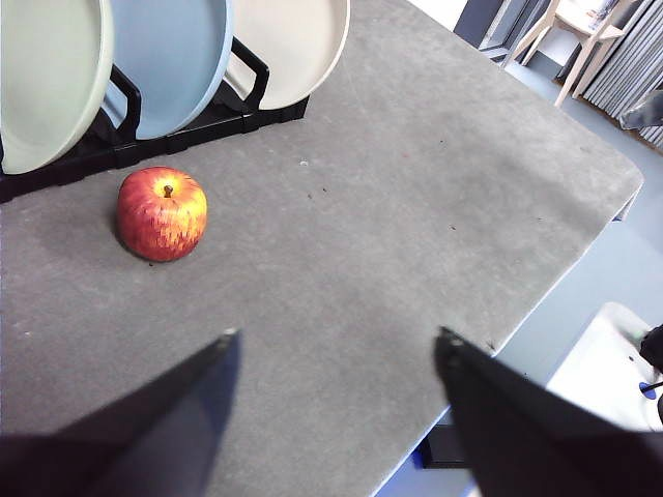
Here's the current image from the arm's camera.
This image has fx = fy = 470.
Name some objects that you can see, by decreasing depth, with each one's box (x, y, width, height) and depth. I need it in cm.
cream plate: [226, 0, 124, 110], 56.6 cm
blue plate: [103, 0, 130, 140], 46.5 cm
black dish rack: [0, 38, 308, 165], 45.7 cm
red apple: [117, 167, 90, 95], 37.4 cm

